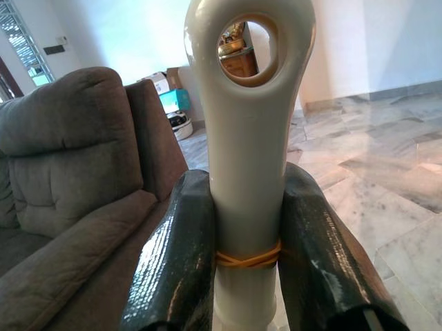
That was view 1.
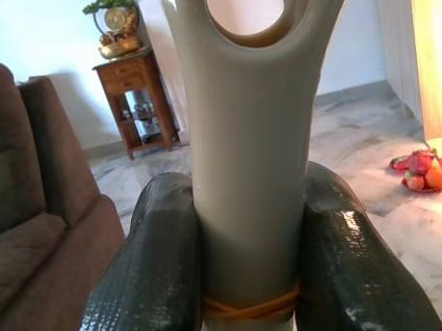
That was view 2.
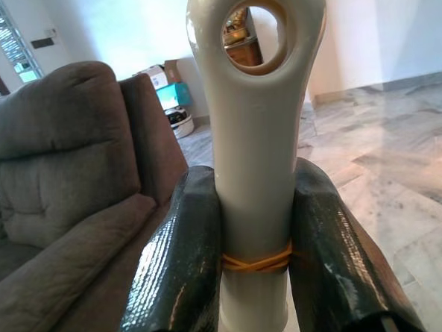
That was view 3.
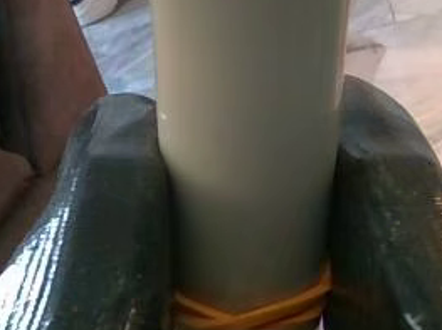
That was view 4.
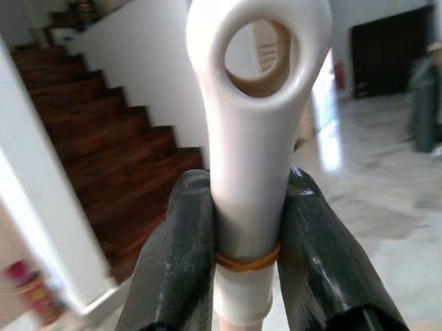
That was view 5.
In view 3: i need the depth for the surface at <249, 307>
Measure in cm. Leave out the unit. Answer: 8.9
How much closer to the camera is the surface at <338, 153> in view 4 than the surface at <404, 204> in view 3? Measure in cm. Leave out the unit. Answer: 115.3
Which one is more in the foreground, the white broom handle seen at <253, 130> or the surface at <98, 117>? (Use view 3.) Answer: white broom handle seen at <253, 130>
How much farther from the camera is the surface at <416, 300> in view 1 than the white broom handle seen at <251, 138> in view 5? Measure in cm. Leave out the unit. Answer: 80.0
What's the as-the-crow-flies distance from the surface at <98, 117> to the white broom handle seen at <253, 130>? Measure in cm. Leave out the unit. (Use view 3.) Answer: 83.9
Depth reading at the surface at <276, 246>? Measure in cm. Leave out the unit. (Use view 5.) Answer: 8.3
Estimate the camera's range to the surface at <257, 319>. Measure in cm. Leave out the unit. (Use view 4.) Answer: 8.2
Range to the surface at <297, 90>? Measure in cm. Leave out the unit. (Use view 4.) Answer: 6.8
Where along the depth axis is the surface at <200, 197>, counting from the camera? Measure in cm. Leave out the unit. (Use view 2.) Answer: 7.4
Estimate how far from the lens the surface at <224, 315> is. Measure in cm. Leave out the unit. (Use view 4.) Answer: 8.2
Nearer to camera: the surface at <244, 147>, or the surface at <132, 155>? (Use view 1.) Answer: surface at <244, 147>
